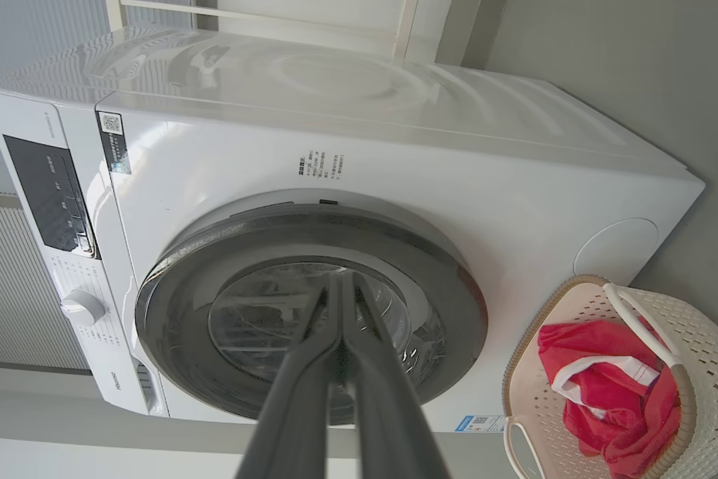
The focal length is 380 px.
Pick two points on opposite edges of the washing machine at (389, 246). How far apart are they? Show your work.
Real span ≈ 75.1 cm
Opposite edges: (24, 206), (635, 273)
Span in pixels = √((635 - 24)² + (273 - 206)²) = 615 px
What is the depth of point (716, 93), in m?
0.446
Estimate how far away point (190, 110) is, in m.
0.387
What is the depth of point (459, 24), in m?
1.076
